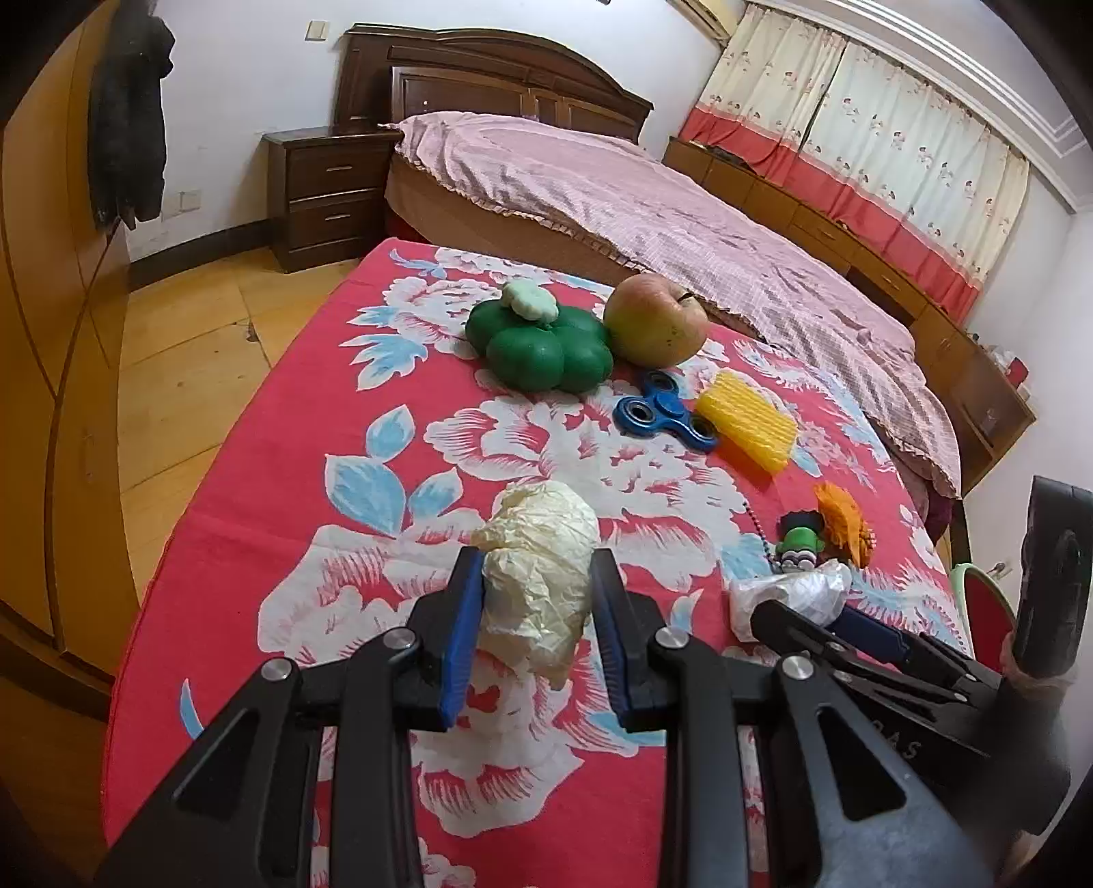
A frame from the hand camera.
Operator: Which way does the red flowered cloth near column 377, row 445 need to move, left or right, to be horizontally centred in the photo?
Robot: right
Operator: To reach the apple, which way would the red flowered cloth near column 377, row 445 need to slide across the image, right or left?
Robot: right
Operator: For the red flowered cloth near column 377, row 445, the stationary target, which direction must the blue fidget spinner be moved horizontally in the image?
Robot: left
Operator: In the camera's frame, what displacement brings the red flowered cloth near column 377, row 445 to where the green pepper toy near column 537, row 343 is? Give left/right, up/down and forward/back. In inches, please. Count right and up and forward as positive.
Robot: [+3.0, +2.3, +1.7]
